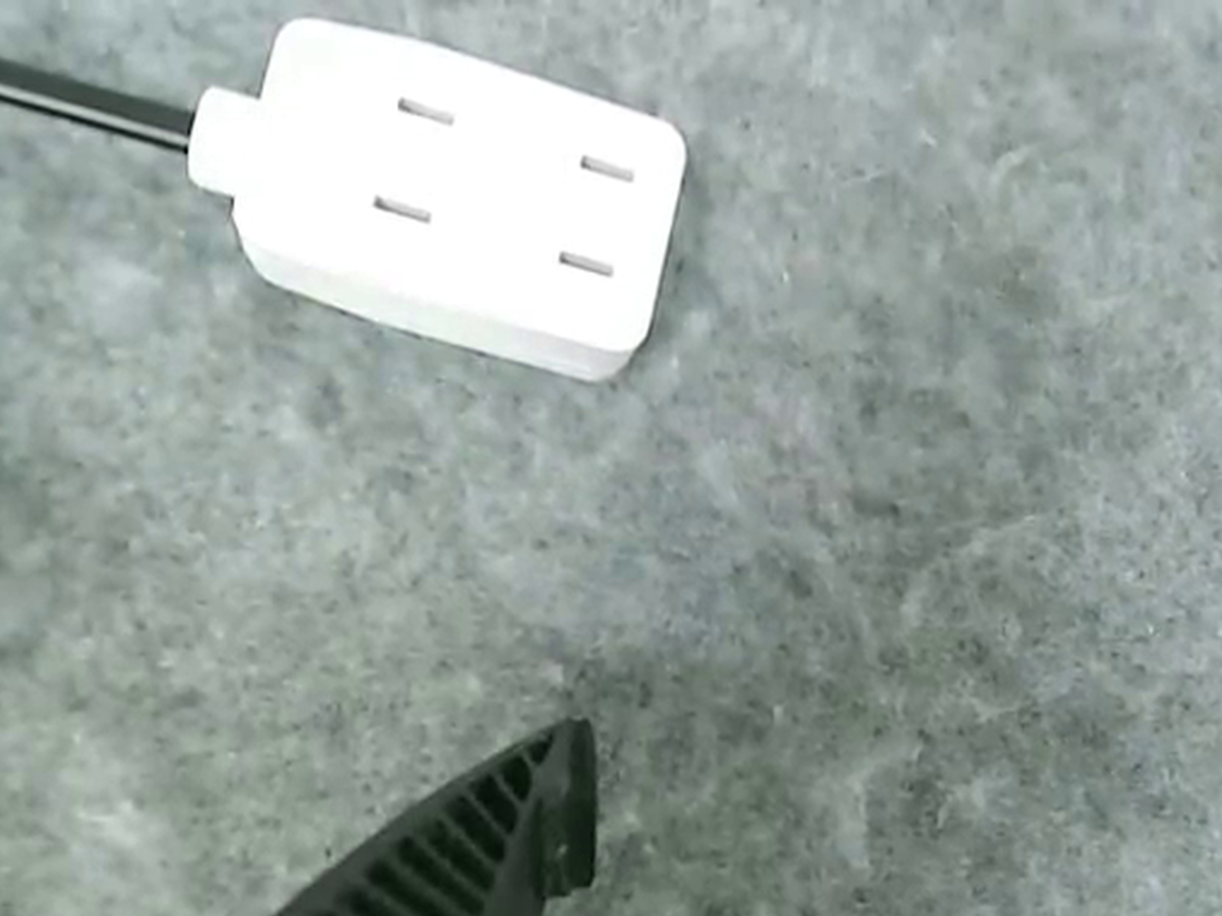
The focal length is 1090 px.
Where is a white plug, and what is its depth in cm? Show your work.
Position in the image: (432, 191)
Opposite edges: (196, 122), (663, 259)
Apparent size = √((663 - 196)² + (259 - 122)²) = 487 px
Real size ≈ 5.6 cm
Distance from the camera = focal length × real size / apparent size = 1090 × 5.6 / 487 = 12.5 cm
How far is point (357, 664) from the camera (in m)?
0.14
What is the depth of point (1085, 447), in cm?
17.2
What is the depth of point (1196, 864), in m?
0.17
